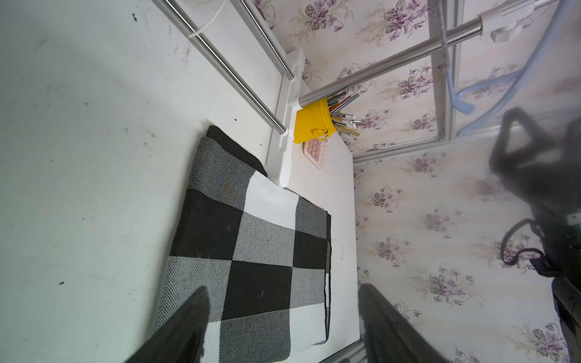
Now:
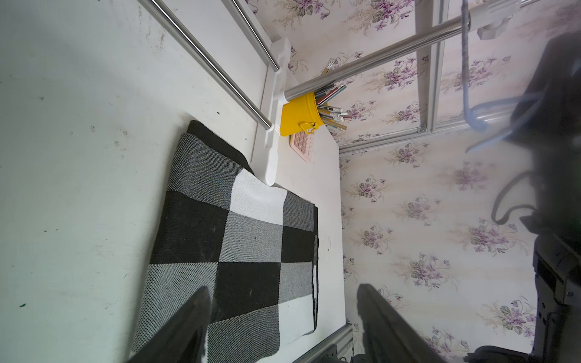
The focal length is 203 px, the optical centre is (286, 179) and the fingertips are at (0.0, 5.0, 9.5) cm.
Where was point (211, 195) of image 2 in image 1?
[227, 196]
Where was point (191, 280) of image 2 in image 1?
[205, 275]
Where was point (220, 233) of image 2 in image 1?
[234, 233]
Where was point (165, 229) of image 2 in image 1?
[184, 224]
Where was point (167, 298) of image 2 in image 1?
[183, 289]
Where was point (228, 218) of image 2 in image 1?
[242, 219]
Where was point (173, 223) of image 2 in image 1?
[192, 219]
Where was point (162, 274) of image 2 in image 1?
[180, 266]
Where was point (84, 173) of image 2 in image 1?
[117, 170]
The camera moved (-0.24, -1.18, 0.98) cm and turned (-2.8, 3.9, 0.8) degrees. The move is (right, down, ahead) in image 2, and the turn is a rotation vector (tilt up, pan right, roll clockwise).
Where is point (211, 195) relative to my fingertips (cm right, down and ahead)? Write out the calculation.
In image 1: (227, 196)
Lens distortion: small
Corrected for the turn = (227, 196) rotated by (2.8, -3.9, -0.8) degrees = (212, 187)
Disparity in y = 187 - 195 = -8 px, too small to triangulate
Depth by eye: about 29.6 cm
Right of the camera = (x - centre x) * depth / focal length = (211 - 286) * 29.6 / 203 = -10.9 cm
Down from the camera = (y - centre y) * depth / focal length = (195 - 179) * 29.6 / 203 = 2.3 cm
Offset = (right, down, depth) - fingertips = (-10.9, 2.3, 29.6) - (0.0, 5.0, 9.5) = (-10.9, -2.7, 20.1) cm
Is that point where the fingertips would close? no
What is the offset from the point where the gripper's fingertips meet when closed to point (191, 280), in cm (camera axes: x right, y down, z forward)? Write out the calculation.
In image 1: (205, 275)
Lens distortion: small
Corrected for the turn = (205, 275) rotated by (2.8, -3.9, -0.8) degrees = (192, 267)
Disparity in y = 267 - 280 = -13 px
Pixels from centre = 267 - 179 = 88 px
Depth = (focal length * move down - pixels from centre * move ahead) / disparity = (203 * (-1.18) - 88 * 0.98) / (-13) = (-239.54 - 86.24) / (-13) = -325.78 / (-13) = 25.1 cm
Right of the camera: about -11.8 cm
Down from the camera: about 11.7 cm
Offset = (right, down, depth) - fingertips = (-11.8, 11.7, 25.1) - (0.0, 5.0, 9.5) = (-11.8, 6.7, 15.6) cm
Is that point where the fingertips would close? no
